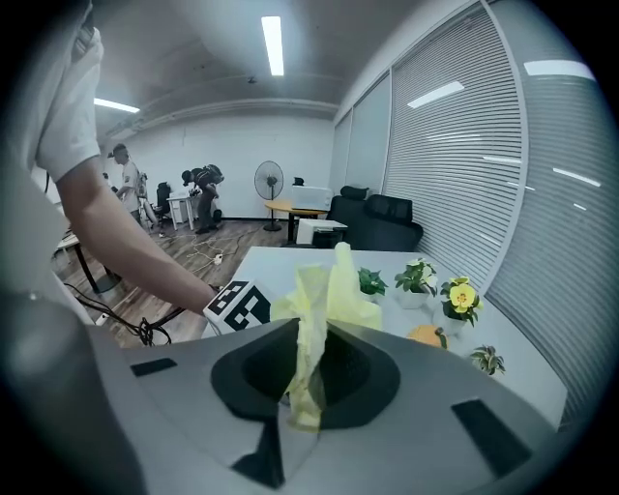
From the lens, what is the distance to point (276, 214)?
3.456 metres

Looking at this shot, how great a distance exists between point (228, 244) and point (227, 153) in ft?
7.302

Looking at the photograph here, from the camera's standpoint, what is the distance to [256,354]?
6.0 cm

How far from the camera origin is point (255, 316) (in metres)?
0.152

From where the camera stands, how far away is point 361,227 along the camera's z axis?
106.0cm

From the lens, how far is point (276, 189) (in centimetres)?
309.0

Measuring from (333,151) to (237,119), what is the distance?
2330 millimetres

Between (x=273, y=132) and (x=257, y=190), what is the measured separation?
4.561ft

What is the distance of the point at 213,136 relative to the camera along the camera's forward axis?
255.3cm

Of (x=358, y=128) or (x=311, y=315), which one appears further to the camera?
(x=358, y=128)

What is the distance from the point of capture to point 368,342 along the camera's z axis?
6.3cm

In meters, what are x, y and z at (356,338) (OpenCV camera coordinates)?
(0.026, 0.051, 0.069)

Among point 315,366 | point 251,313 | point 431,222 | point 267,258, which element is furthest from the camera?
point 431,222

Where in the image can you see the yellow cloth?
(320, 300)

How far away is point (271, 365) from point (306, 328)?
0.115ft

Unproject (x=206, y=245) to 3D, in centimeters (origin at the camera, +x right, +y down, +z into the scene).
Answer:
(-171.7, -1.4, 218.0)

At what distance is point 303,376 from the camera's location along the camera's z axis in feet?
0.278

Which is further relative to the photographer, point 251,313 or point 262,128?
point 262,128
